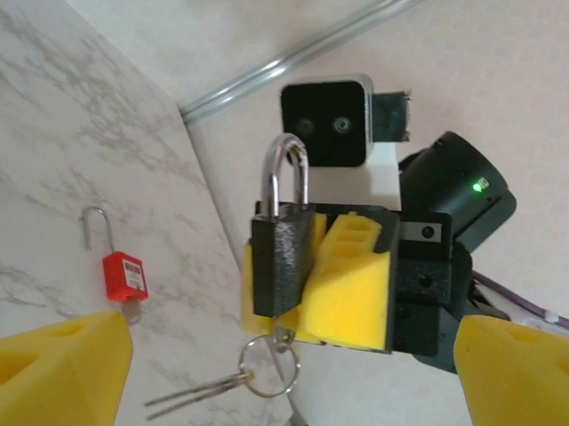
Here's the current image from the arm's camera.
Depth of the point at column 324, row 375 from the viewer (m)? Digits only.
0.751
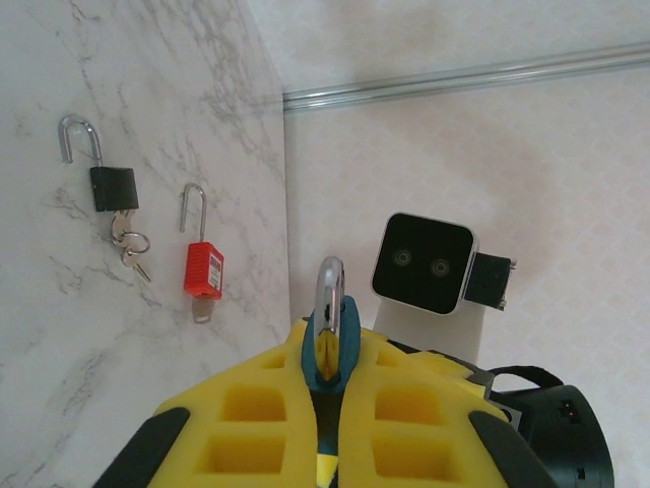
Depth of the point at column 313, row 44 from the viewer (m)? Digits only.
0.738
